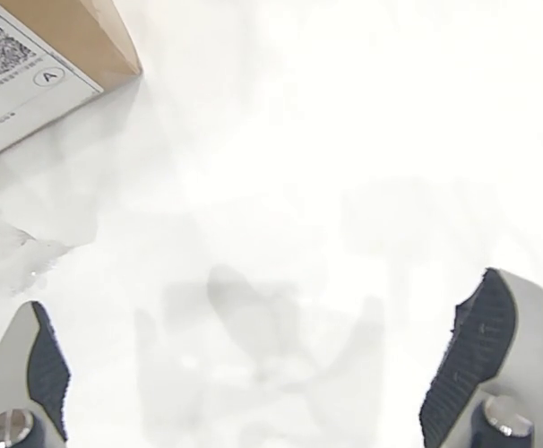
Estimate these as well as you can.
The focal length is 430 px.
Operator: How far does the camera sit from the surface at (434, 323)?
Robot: 7.8 in.
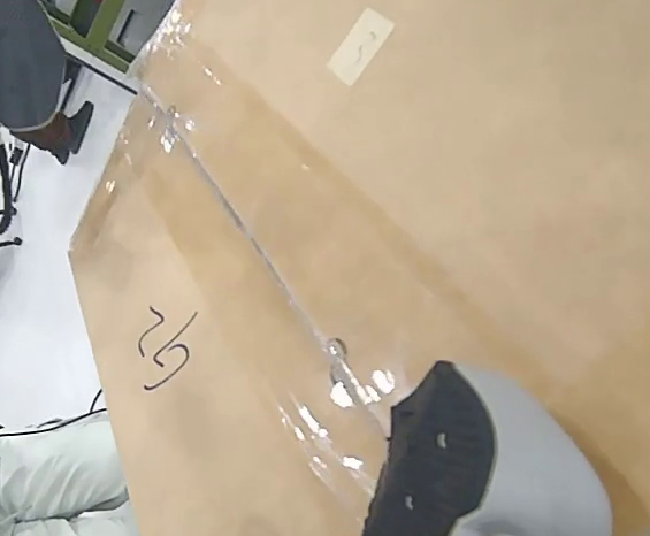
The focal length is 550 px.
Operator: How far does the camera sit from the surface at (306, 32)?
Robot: 8.5 in.
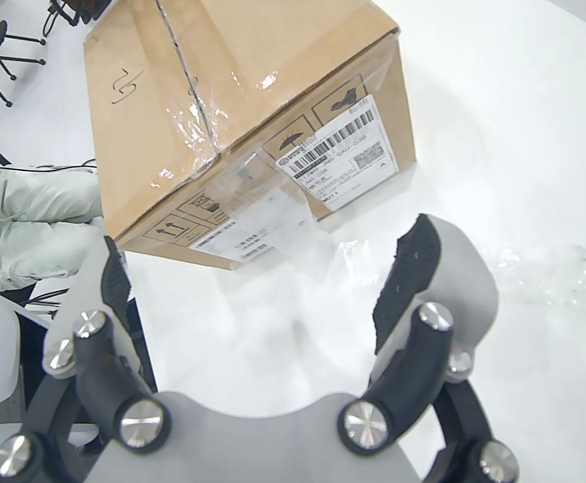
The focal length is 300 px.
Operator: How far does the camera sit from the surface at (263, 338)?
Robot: 12.7 in.
